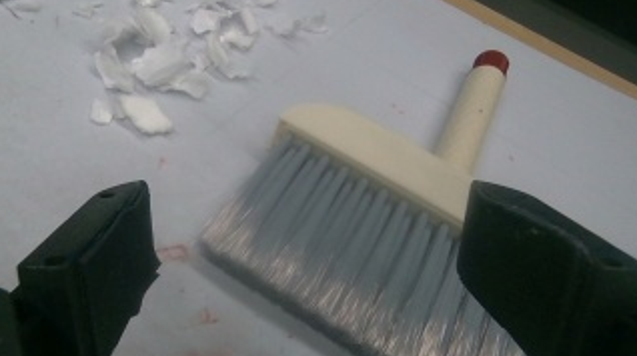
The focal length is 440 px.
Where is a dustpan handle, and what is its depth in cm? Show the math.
Position in the image: (471, 117)
Opposite edges: (455, 101), (490, 115)
Size in pixels = √((490 − 455)² + (115 − 101)²) = 38 px
Actual size ≈ 2.2 cm
Depth = focal length × actual size ÷ size in pixels = 440 × 2.2 ÷ 38 = 25.5 cm
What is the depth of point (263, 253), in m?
0.162
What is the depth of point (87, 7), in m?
0.244
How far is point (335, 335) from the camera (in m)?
0.154
